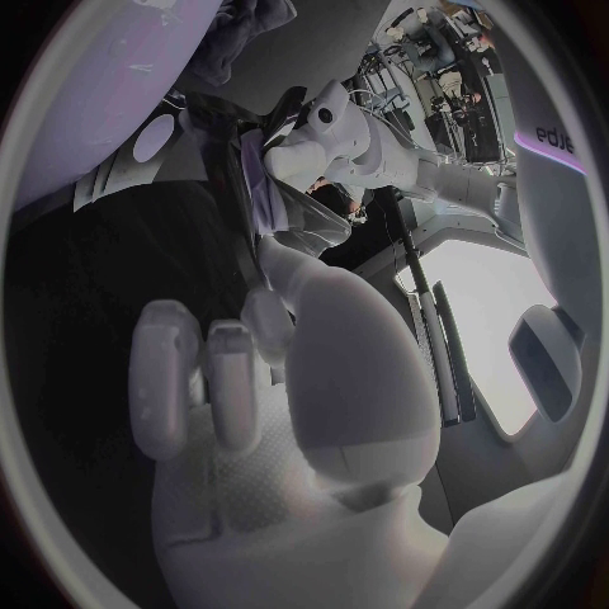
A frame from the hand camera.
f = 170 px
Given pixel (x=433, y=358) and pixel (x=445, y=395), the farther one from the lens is pixel (x=433, y=358).
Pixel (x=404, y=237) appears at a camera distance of 579 mm.
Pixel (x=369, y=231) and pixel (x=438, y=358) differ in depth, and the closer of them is pixel (x=438, y=358).
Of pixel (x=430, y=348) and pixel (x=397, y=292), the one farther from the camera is pixel (x=397, y=292).
